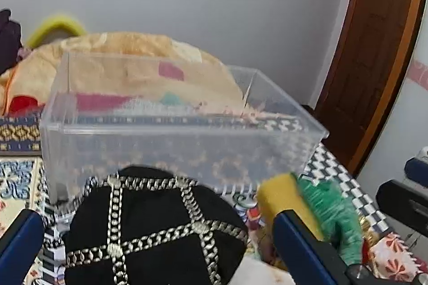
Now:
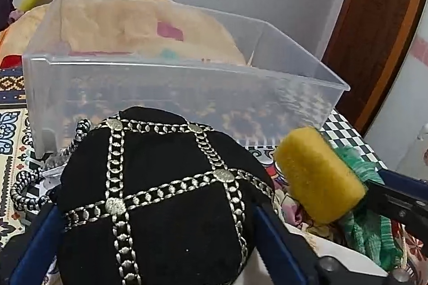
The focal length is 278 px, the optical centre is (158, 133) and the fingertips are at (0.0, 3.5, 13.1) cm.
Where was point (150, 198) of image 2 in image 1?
[141, 245]
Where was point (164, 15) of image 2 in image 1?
[165, 57]
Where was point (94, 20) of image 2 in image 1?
[100, 62]
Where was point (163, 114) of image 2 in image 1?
[155, 171]
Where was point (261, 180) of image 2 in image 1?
[235, 227]
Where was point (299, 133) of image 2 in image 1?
[274, 182]
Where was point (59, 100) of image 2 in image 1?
[70, 154]
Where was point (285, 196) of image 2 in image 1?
[263, 235]
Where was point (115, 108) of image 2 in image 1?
[117, 160]
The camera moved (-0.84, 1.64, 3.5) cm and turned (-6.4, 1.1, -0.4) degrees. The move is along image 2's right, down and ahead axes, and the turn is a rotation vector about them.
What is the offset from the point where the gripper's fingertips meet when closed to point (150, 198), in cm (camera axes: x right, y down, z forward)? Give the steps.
Match in image 1: (141, 245)
Lens distortion: too large to triangulate
Depth by eye ≈ 10.8 cm
Right of the camera = (x - centre x) · depth / focal length = (150 - 158) · 10.8 / 278 = -0.3 cm
Down from the camera = (y - centre y) · depth / focal length = (198 - 133) · 10.8 / 278 = 2.5 cm
Offset = (right, down, depth) - fingertips = (-0.3, 2.5, 10.8) - (0.0, 3.5, 13.1) = (-0.3, -1.0, -2.3) cm
Between the fingers? maybe
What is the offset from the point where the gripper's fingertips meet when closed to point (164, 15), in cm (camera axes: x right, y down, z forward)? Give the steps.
Match in image 1: (165, 57)
Lens distortion: too large to triangulate
Depth by eye ≈ 29.0 cm
Right of the camera ≈ 0.7 cm
Down from the camera ≈ -13.1 cm
Offset = (right, down, depth) - fingertips = (0.7, -13.1, 29.0) - (0.0, 3.5, 13.1) = (0.7, -16.6, 15.9) cm
Between the fingers? no
